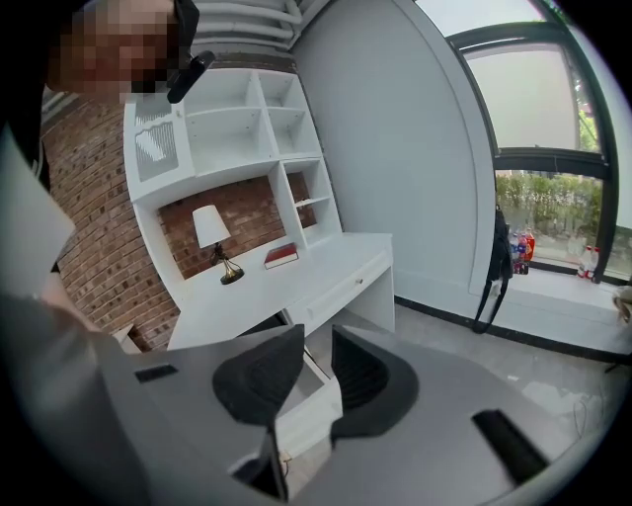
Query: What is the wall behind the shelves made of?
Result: Reddish-brown brick
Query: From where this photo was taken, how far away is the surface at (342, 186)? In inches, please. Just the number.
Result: 47.5
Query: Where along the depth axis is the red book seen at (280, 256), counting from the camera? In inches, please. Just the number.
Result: 29.6
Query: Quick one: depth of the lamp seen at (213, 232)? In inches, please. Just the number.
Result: 23.6
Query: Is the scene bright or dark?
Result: Bright
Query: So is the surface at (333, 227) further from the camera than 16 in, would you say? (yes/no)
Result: Yes.
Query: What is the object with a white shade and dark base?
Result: A table lamp
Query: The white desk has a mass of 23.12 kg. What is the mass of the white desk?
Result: The white desk has a mass of 23.12 kg.
